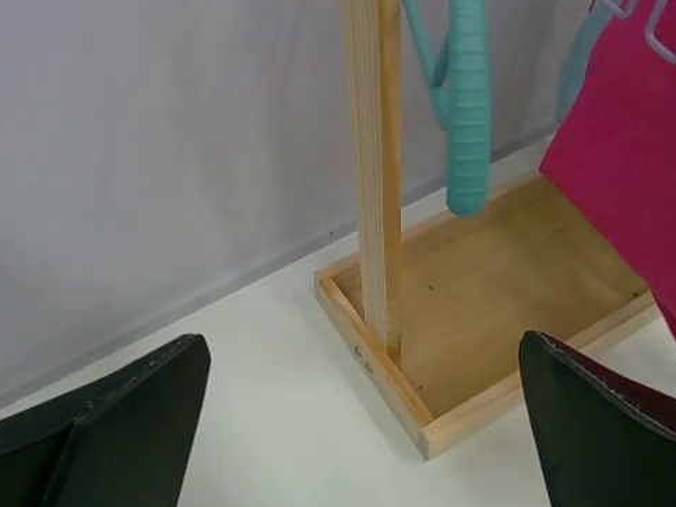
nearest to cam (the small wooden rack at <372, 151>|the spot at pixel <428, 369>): The small wooden rack at <372, 151>
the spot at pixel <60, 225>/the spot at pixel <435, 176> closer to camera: The spot at pixel <60, 225>
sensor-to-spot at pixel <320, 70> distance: 58.9 centimeters
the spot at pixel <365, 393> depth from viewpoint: 58.0 centimeters
